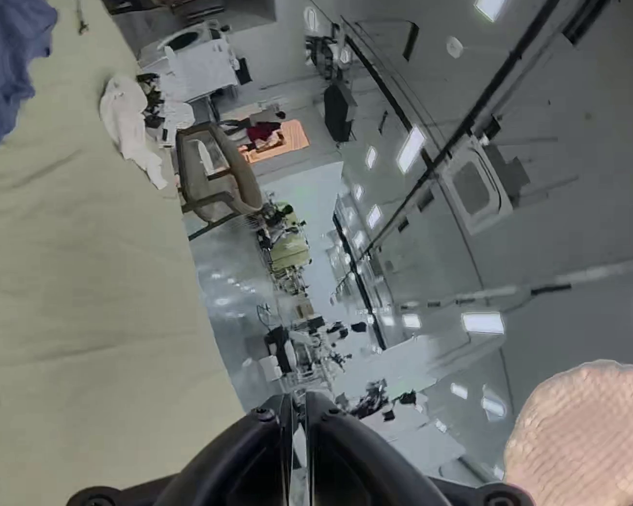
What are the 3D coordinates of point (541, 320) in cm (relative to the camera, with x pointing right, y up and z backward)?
(447.0, -121.3, -414.9)

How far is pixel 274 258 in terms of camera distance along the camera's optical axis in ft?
24.602

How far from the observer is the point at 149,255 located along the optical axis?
63.2 centimetres

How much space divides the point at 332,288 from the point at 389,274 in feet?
6.476

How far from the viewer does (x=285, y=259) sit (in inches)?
295.75

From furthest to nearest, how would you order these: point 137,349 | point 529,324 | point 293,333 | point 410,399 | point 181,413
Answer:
point 529,324
point 293,333
point 410,399
point 181,413
point 137,349

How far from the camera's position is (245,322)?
336.0 centimetres

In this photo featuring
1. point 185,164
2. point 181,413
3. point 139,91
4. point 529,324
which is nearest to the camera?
point 181,413

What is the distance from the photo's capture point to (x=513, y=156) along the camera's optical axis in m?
3.984

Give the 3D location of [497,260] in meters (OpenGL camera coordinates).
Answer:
(3.971, -0.078, -5.226)

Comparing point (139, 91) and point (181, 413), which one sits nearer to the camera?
point (181, 413)

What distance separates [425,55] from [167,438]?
7234 millimetres

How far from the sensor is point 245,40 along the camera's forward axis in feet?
17.795

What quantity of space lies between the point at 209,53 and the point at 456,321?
733.5cm

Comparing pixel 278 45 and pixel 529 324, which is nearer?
pixel 529 324

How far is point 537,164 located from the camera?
3.482 metres

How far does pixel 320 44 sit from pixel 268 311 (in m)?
7.018

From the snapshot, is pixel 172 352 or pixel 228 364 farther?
pixel 228 364

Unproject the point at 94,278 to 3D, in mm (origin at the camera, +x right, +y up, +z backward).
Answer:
(-394, -37, -383)

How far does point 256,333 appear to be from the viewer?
3681 mm

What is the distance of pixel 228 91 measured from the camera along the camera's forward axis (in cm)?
668.6

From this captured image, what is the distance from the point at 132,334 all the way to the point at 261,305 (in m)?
4.473
